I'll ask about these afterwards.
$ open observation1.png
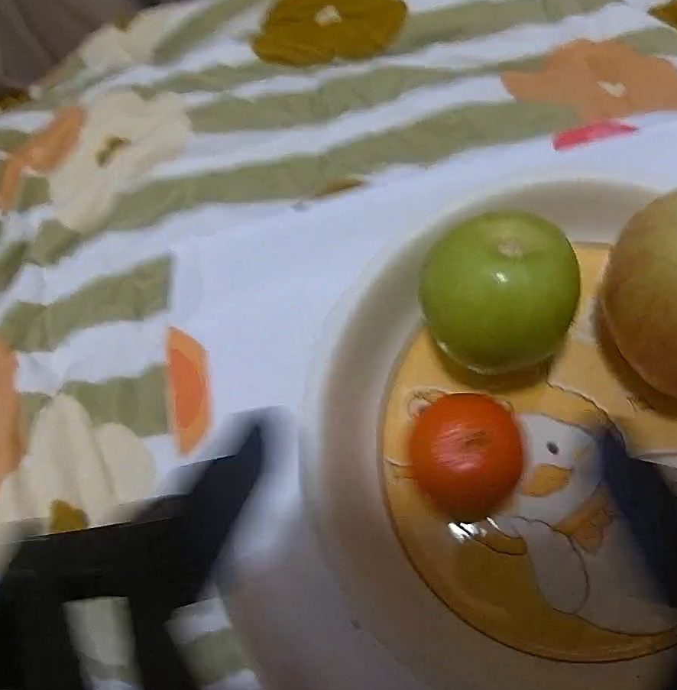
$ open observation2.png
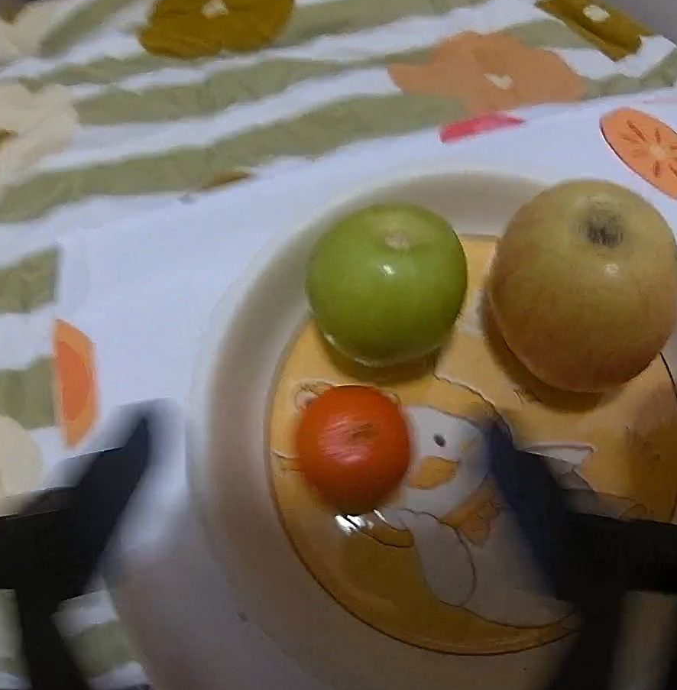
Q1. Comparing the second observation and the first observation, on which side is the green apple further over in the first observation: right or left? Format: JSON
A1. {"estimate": "right"}

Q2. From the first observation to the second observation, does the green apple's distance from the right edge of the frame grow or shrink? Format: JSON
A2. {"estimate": "grow"}

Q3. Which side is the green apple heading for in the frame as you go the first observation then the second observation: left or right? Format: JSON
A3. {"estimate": "left"}

